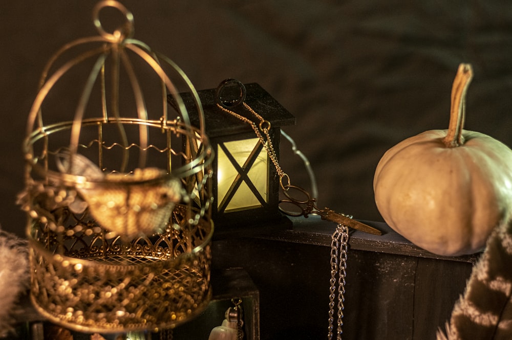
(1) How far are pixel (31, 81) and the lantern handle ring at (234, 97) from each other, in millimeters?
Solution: 378 mm.
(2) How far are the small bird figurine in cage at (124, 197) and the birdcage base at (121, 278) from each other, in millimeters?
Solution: 130 mm.
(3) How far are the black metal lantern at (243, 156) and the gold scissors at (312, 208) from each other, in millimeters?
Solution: 97 mm.
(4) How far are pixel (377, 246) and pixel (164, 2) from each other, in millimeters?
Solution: 444 mm.
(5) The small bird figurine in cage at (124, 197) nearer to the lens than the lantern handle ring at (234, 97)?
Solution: Yes.
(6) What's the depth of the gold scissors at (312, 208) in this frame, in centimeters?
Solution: 103.2 cm.
